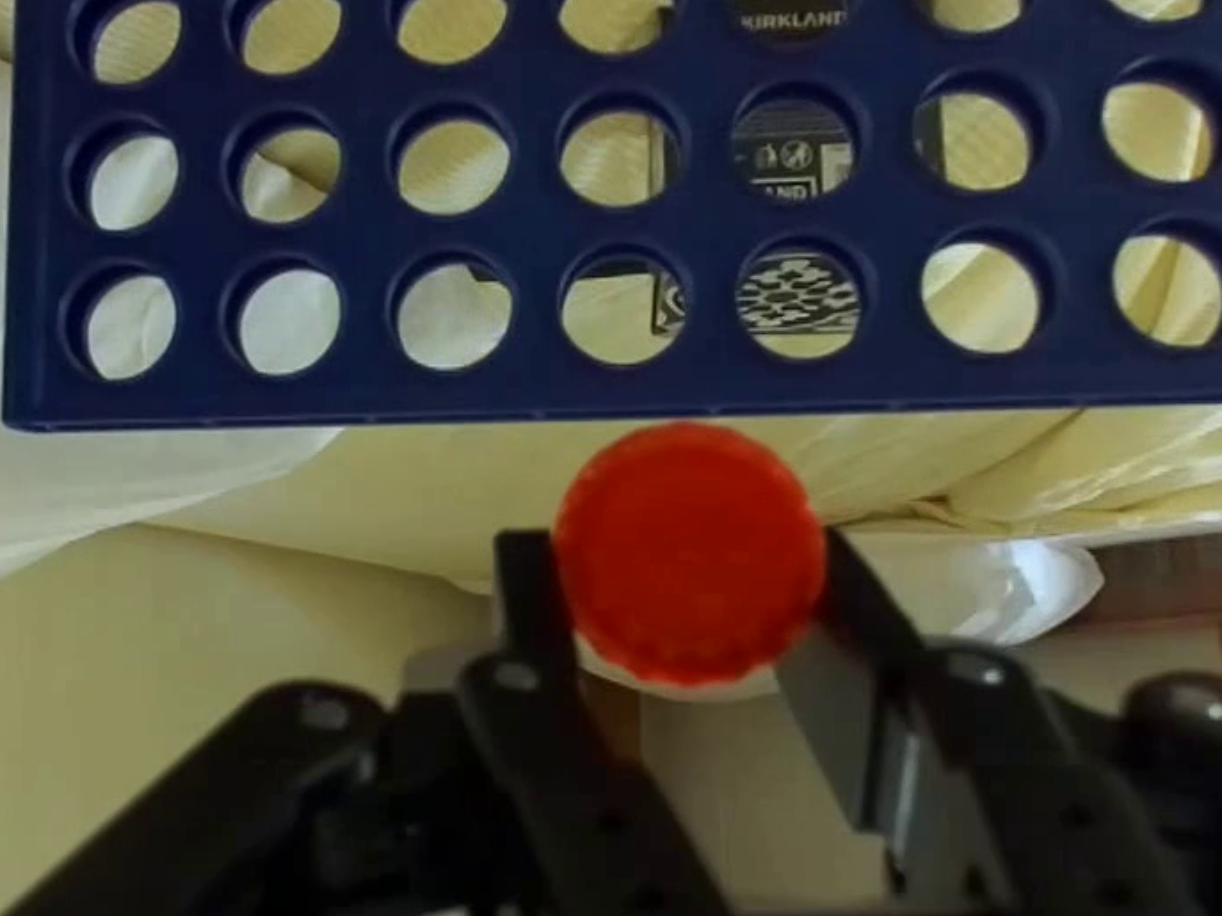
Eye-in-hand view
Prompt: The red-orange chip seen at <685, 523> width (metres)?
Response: Approx. 0.031 metres

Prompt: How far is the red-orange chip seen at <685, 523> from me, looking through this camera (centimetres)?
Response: Approx. 15.2 centimetres

